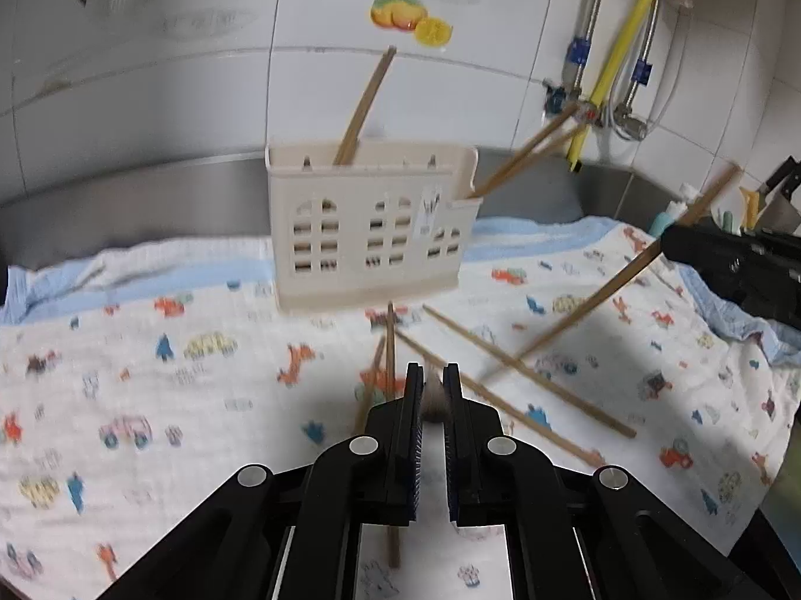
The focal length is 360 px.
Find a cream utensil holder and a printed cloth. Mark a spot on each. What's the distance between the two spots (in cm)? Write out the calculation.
Cream utensil holder: pixel (372, 238), depth ≈ 29.9 cm
Printed cloth: pixel (137, 373), depth ≈ 22.0 cm
Gap across the image ≈ 22.7 cm
Depth gap = 29.9 − 22.0 = 7.9 cm
Distance = √(gap across the image² + depth gap²) = √(22.7² + 7.9²) = 24.0 cm
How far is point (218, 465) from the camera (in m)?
0.19
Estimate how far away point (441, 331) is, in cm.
33.7
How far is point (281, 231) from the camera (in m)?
0.26
